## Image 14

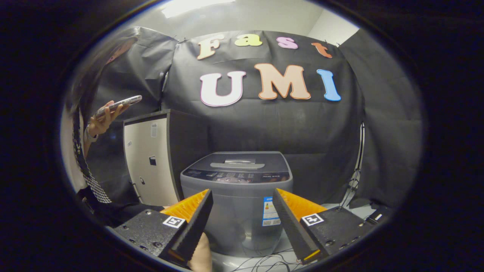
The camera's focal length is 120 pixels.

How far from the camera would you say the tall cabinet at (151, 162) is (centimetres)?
39.3 centimetres.
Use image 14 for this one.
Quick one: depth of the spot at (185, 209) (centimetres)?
9.3 centimetres.
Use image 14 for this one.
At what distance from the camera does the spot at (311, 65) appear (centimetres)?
66.2 centimetres.
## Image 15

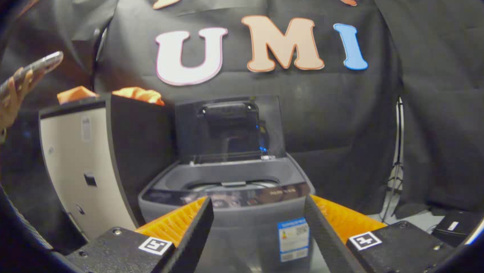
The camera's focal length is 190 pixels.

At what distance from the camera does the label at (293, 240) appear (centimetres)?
34.3 centimetres.
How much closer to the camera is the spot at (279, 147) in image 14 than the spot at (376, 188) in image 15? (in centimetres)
15.1 centimetres.
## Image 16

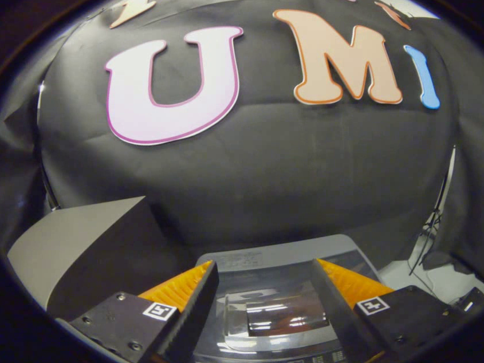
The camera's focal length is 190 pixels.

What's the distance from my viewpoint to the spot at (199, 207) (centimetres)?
36.3 centimetres.
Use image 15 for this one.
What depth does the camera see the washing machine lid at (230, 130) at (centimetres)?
67.0 centimetres.
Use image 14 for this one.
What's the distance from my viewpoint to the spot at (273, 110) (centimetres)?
67.8 centimetres.
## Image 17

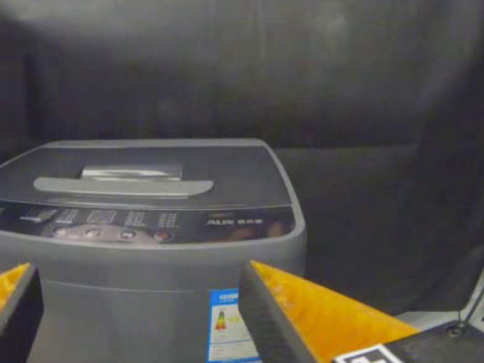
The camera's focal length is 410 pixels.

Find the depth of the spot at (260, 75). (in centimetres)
68.3 centimetres.
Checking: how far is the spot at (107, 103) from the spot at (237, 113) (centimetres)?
22.3 centimetres.
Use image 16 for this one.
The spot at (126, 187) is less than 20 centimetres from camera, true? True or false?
False.
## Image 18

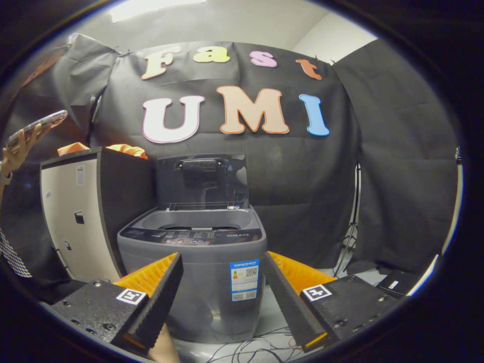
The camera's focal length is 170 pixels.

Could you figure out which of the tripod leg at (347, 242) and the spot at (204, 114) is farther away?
The tripod leg at (347, 242).
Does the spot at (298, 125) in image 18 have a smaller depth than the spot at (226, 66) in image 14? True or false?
False.
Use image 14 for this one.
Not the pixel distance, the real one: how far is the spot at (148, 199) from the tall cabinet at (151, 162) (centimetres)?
24.4 centimetres.
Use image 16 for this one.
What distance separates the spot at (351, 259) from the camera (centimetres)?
32.0 centimetres.
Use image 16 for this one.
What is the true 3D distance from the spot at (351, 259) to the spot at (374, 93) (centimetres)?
44.2 centimetres.
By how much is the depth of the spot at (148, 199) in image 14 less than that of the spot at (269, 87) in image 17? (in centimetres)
29.5 centimetres.
